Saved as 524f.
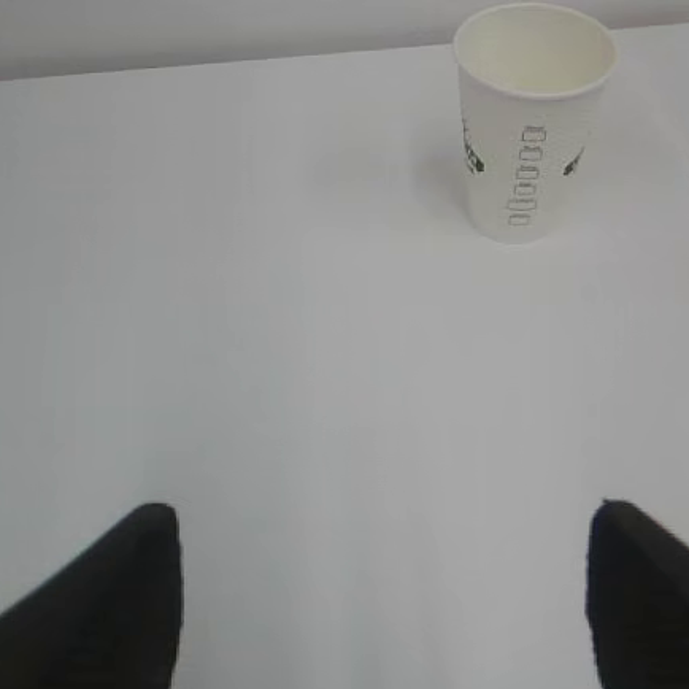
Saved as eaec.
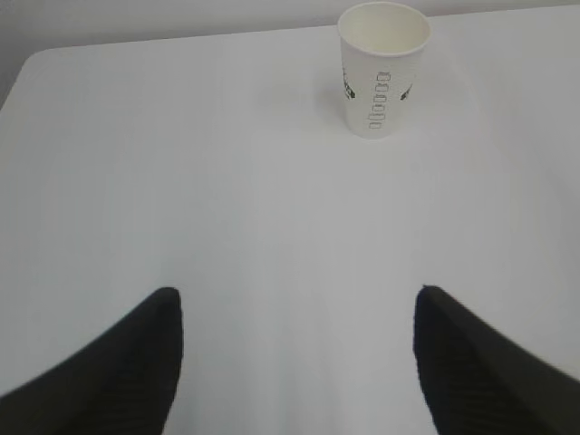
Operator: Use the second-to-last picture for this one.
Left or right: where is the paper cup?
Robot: right
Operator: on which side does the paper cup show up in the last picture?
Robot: right
